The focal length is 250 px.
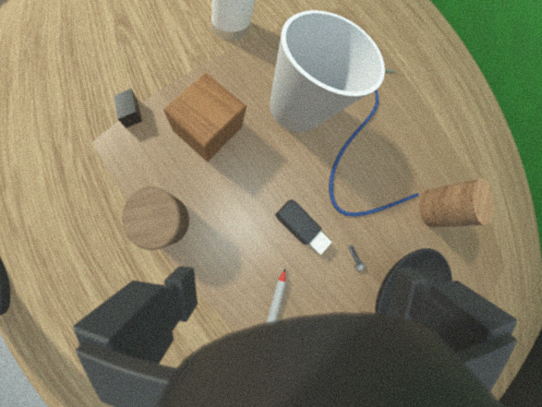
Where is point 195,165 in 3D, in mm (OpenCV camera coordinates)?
(-74, -36, 229)

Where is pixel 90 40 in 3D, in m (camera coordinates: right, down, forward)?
(-0.244, -0.213, 0.213)

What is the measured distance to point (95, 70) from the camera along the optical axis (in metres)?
0.213

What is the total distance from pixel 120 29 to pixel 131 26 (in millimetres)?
16

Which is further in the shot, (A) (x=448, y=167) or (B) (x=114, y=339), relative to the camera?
(A) (x=448, y=167)

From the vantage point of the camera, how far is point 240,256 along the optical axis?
0.230m

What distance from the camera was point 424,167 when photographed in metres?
0.286

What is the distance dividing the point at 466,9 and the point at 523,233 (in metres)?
0.537

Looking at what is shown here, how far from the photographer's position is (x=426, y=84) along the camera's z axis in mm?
309

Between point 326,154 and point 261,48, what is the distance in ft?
0.498

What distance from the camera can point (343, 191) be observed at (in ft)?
0.844

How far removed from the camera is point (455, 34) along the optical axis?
0.366 metres

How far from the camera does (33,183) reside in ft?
0.619

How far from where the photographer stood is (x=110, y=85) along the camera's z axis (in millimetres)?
217

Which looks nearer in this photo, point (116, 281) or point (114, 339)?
point (114, 339)

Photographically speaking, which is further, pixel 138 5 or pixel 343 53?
pixel 138 5

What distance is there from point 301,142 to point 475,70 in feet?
1.660
